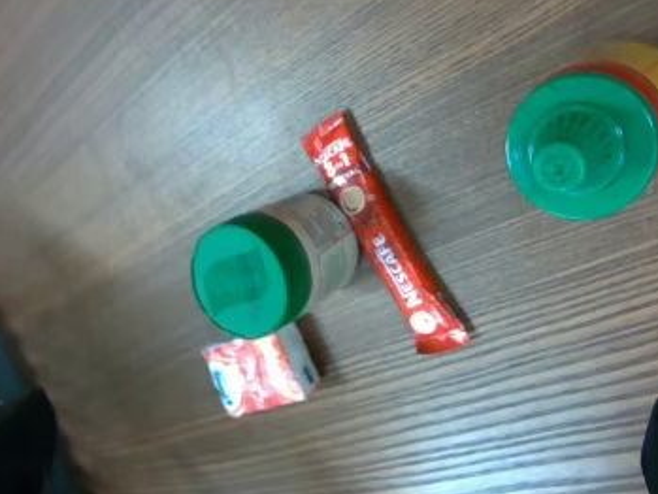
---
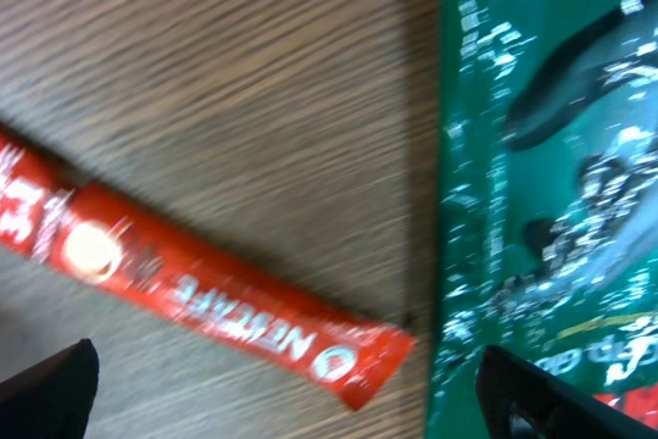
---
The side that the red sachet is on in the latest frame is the left.
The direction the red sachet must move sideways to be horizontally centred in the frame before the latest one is left.
